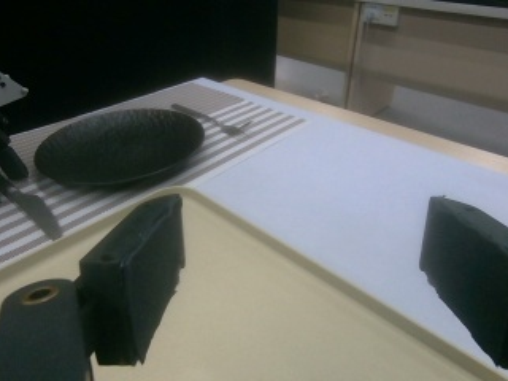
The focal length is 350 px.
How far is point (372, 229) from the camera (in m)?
0.35
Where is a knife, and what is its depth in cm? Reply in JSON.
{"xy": [32, 203], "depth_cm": 37.3}
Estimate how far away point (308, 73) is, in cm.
145.3
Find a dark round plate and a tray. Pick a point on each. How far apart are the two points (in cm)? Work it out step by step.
Dark round plate: at (124, 146), depth ~ 46.6 cm
Tray: at (267, 321), depth ~ 26.0 cm
Difference in the image plane ~ 25.2 cm
Depth difference = 46.6 - 26.0 = 20.6 cm
Distance = sqrt(difference in the image plane**2 + depth difference**2) = sqrt(25.2**2 + 20.6**2) = 32.5 cm
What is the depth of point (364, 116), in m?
0.62
